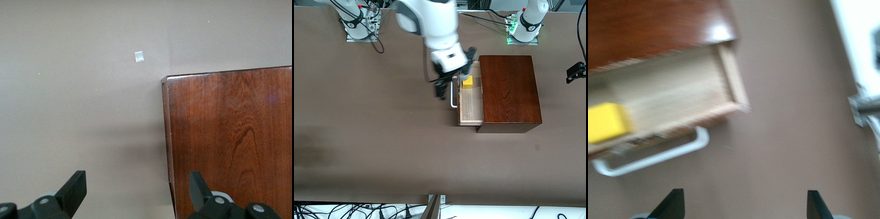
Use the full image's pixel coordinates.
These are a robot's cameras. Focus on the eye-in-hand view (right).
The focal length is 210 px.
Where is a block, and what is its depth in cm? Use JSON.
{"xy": [606, 122], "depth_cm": 30.1}
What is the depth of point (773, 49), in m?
0.550
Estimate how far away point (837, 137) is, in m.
0.584
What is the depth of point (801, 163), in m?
0.556
